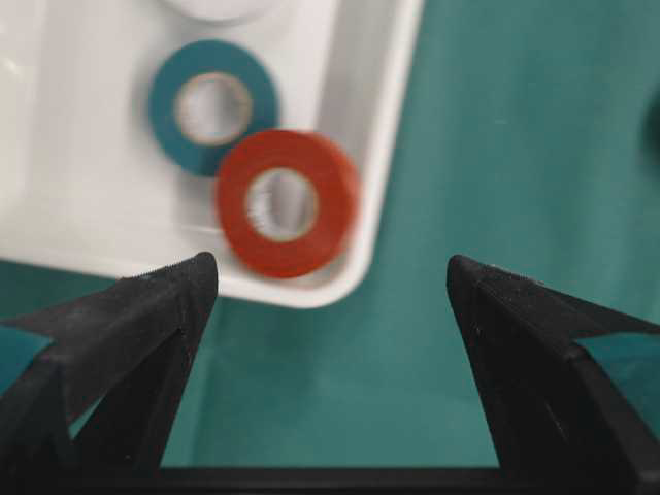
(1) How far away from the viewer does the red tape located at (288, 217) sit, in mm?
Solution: 371
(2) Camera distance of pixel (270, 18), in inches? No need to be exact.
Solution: 14
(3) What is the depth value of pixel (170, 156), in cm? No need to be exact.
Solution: 35
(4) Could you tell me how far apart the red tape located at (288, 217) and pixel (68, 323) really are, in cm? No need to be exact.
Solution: 26
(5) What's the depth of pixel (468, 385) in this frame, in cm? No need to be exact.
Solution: 39
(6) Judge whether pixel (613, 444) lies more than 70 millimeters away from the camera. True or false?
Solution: True.
